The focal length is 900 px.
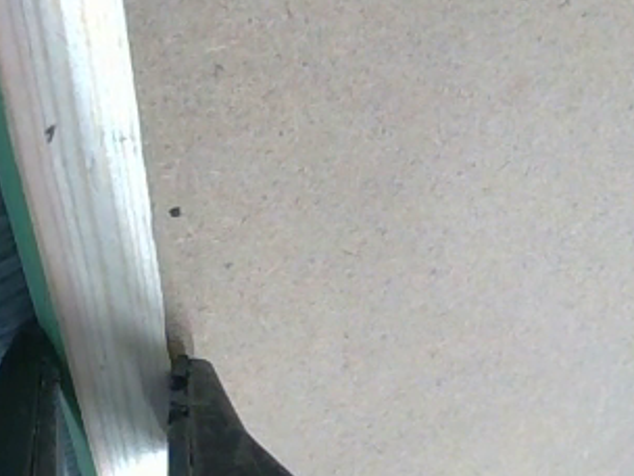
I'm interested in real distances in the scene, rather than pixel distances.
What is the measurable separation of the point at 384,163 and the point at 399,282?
3.2 centimetres

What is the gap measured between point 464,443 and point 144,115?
0.476ft

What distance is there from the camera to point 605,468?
11.44 inches

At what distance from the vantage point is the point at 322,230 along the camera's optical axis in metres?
0.156

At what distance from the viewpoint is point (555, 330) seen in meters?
0.219

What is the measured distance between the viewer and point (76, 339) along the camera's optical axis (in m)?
0.132

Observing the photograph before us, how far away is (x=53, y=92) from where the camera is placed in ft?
0.346

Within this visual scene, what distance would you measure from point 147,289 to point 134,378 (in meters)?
0.020

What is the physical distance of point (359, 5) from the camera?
130 millimetres

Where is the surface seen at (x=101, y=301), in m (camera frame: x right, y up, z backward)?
(-0.032, -0.009, -0.129)

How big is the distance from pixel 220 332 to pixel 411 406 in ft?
0.219

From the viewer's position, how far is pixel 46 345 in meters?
0.135

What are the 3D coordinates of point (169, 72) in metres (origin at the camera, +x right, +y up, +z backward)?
(-0.020, 0.022, -0.120)

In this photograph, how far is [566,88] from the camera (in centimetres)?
16.4

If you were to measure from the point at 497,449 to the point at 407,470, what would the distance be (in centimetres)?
2.9

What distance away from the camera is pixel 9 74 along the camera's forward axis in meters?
0.101

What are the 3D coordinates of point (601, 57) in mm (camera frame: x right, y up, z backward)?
(47, 30, -164)
